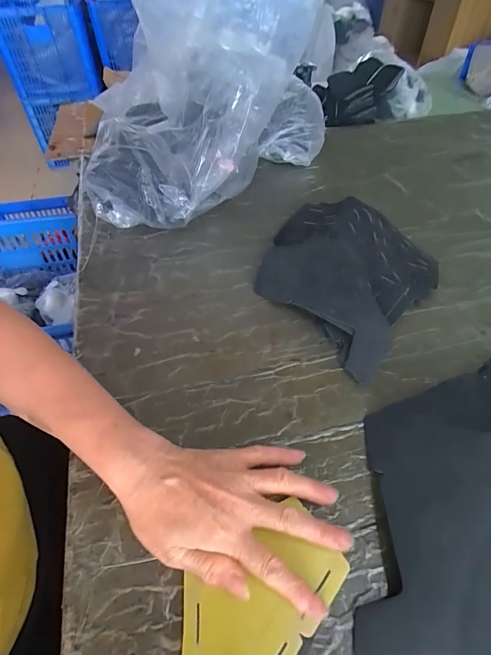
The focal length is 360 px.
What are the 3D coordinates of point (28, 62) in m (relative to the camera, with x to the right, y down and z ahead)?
(-1.102, -1.346, 1.815)

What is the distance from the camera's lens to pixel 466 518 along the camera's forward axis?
25.8 centimetres

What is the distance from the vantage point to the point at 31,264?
947 mm

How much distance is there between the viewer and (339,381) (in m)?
0.366

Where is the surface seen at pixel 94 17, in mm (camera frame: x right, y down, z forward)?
(-772, -1582, 1828)

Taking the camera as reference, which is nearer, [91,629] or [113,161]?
[91,629]

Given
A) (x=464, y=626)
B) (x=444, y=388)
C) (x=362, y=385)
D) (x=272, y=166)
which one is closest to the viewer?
(x=464, y=626)

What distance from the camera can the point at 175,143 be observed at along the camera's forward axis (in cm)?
47.0

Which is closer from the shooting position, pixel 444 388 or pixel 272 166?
pixel 444 388

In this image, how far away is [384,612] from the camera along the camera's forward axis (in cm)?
23.8

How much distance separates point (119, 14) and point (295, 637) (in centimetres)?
230.3

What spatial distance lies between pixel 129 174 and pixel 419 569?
0.530 metres

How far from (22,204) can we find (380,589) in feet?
4.725

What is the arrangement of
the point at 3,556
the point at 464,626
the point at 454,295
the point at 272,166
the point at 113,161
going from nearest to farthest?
the point at 464,626
the point at 3,556
the point at 454,295
the point at 113,161
the point at 272,166

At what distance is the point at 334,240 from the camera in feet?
1.478

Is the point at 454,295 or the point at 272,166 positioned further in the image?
the point at 272,166

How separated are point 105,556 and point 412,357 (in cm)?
33.6

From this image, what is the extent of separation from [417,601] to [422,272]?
0.344 m

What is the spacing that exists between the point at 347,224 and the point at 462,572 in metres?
0.372

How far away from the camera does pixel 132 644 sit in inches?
9.02

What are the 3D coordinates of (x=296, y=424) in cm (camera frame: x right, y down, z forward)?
(4.8, 9.0, 33.3)

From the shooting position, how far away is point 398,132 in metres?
0.737

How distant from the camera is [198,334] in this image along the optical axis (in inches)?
15.84
